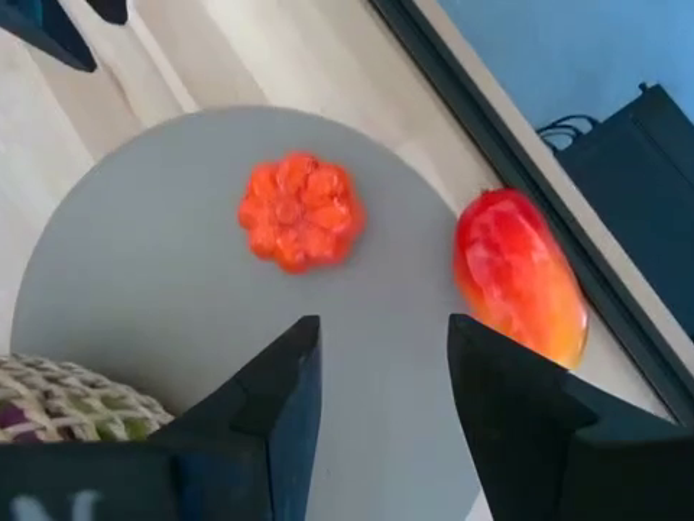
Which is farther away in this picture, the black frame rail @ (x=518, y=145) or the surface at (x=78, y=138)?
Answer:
surface at (x=78, y=138)
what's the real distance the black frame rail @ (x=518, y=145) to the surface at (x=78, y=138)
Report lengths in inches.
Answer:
13.1
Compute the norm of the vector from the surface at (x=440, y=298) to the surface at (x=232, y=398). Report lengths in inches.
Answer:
10.4
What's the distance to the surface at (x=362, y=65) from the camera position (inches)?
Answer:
13.1
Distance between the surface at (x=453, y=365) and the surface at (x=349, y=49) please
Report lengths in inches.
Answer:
11.4
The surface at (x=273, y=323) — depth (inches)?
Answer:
13.2
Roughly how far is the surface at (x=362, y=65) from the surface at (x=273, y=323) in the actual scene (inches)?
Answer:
7.7
